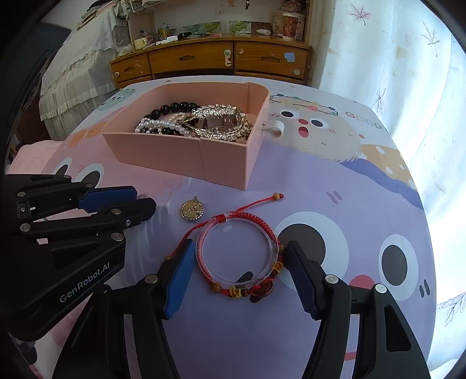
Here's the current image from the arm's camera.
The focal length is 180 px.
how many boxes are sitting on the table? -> Just one
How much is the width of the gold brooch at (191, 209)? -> 2.0 cm.
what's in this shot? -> A black gripper is over a red beaded bracelet on a table with a dotted cover, with an open pink box of jewelry behind it and wooden furniture in the background.
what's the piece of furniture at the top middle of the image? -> It's a wooden dresser with drawers.
